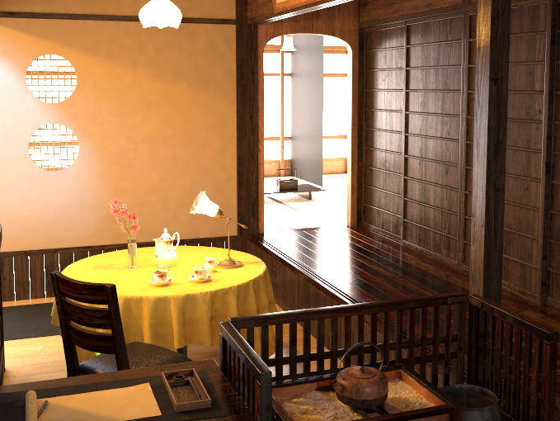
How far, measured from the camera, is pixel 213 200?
695 cm

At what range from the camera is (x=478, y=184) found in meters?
3.37

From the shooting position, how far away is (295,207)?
8678mm

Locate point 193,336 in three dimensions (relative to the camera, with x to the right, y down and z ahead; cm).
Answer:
(-50, 72, 427)

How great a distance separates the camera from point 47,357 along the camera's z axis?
5.19 meters

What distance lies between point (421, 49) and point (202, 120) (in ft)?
6.92

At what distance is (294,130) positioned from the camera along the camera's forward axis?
11.4 meters

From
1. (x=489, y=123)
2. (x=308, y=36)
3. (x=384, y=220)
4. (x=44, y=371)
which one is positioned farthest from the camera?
(x=308, y=36)

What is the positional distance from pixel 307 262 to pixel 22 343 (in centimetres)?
225

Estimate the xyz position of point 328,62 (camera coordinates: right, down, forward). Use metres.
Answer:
(1.09, -3.31, 16.15)

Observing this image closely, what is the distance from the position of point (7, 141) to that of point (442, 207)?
12.2 ft

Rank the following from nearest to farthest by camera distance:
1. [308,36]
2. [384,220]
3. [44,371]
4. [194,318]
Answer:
[194,318] < [44,371] < [384,220] < [308,36]

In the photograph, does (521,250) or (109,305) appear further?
(521,250)

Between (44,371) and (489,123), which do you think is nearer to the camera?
(489,123)

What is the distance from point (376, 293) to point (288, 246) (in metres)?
1.62

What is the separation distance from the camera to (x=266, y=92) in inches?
617

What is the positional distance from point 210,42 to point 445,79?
2.24 m

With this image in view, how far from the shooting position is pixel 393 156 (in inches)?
267

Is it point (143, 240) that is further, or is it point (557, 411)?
point (143, 240)

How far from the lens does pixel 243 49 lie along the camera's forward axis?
6802 mm

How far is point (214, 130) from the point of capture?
6.85 metres

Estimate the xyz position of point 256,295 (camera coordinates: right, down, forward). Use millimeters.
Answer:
(-143, 523, 4593)

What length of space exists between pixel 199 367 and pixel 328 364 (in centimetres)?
224
